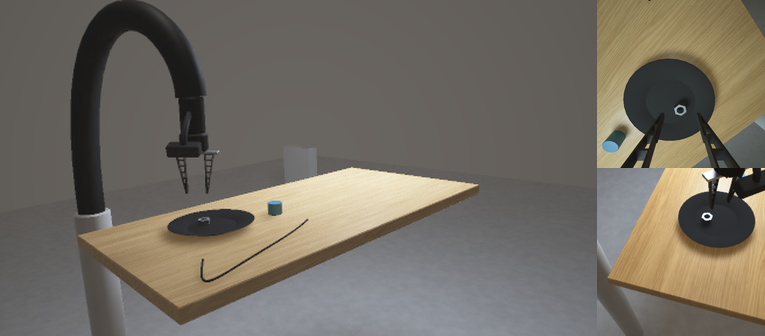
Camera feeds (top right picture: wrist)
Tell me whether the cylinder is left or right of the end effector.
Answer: left
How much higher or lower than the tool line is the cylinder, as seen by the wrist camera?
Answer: 109 millimeters down
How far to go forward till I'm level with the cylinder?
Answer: 59 millimeters
